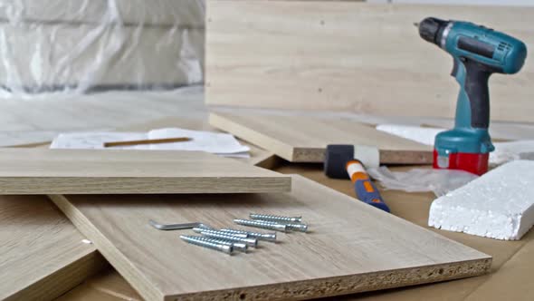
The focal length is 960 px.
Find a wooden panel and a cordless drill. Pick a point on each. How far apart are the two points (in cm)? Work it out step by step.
Wooden panel: pixel (318, 137), depth ≈ 158.4 cm
Cordless drill: pixel (473, 88), depth ≈ 144.1 cm
Gap in the image plane ≈ 23.8 cm
Depth gap = 158.4 − 144.1 = 14.3 cm
Distance = √(gap in the image plane² + depth gap²) = √(23.8² + 14.3²) = 27.8 cm
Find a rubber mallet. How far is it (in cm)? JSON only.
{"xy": [353, 171], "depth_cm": 138.5}
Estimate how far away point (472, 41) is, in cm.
140.1
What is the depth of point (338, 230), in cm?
110.5
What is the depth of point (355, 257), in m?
1.032
